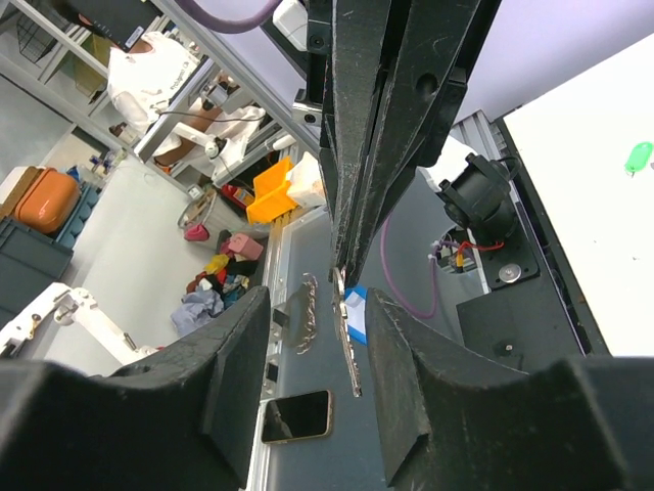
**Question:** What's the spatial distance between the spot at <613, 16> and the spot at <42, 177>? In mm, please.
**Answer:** Somewhere around 2441 millimeters.

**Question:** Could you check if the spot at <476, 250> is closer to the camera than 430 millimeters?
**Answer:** Nope.

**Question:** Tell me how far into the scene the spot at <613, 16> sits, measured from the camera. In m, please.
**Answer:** Roughly 0.639 meters.

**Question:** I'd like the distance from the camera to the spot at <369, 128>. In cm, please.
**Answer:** Its depth is about 14.9 centimeters.

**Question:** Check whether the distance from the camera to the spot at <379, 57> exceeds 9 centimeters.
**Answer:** Yep.

